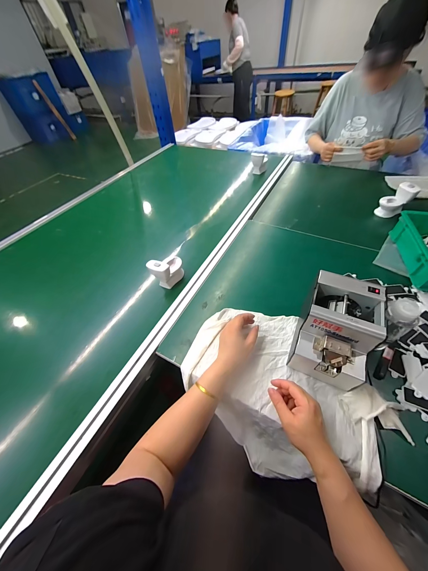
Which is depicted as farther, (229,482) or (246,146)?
(246,146)

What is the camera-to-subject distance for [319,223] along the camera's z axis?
89.3 cm

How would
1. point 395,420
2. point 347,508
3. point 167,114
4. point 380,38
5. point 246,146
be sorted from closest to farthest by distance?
point 347,508 < point 395,420 < point 380,38 < point 246,146 < point 167,114

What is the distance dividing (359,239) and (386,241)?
0.249ft

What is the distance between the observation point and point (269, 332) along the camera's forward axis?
51.6 cm

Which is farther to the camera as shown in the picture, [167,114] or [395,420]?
[167,114]

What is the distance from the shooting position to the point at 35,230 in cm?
85.8

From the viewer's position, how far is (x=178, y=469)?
0.347 m

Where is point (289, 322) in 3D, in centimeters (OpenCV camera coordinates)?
(19.4, 9.4, 52.7)

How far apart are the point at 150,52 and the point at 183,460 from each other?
215.0 cm

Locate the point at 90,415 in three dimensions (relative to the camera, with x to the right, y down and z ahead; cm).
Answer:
(-25.8, 27.0, 42.8)

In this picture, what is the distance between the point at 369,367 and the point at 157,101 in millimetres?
2004

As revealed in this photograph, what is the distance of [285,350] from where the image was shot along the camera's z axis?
479 mm

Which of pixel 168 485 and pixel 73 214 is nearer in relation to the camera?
pixel 168 485

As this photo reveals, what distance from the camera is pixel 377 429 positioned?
0.375m

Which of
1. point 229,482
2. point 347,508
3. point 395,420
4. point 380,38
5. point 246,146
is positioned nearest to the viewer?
point 347,508

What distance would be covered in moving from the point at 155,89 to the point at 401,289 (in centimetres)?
191.9

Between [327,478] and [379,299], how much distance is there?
31.6 cm

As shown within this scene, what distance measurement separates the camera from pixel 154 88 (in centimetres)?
146.1

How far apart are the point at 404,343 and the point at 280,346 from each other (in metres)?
0.283

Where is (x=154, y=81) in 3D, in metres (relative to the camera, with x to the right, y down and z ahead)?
(-0.426, -1.447, 1.455)

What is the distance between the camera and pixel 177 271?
2.051ft

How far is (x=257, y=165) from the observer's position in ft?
3.294
